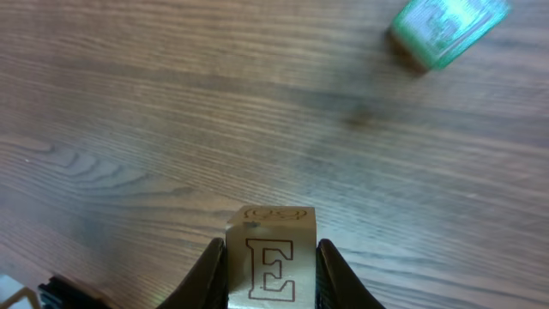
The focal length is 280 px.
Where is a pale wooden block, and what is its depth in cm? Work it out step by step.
Pixel: (271, 232)
Edges: (228, 257), (315, 257)
Size in pixels = 315 − 228 = 87 px
Physical size ≈ 2.8 cm
Depth = focal length × physical size ÷ size in pixels = 280 × 2.8 ÷ 87 = 9.0 cm
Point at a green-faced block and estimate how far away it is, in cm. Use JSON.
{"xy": [439, 26], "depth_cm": 10.9}
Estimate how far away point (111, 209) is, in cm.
28.4
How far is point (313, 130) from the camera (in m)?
0.174
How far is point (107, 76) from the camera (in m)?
0.231
